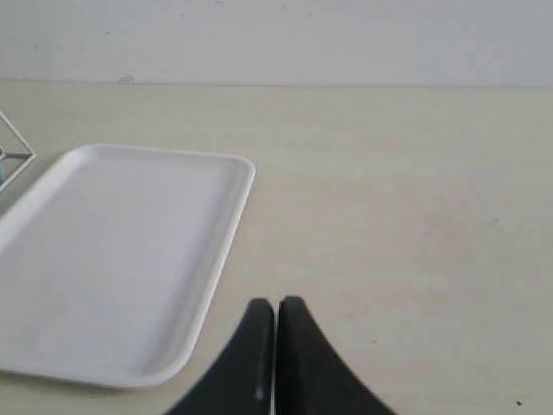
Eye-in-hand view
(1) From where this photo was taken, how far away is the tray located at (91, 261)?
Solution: 38.4 centimeters
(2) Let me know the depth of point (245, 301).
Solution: 35.0 centimeters
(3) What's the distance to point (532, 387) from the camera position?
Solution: 29.5 centimeters
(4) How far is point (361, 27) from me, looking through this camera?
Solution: 61.3 centimeters
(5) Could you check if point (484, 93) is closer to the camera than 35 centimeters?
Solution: no
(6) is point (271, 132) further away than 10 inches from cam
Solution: yes
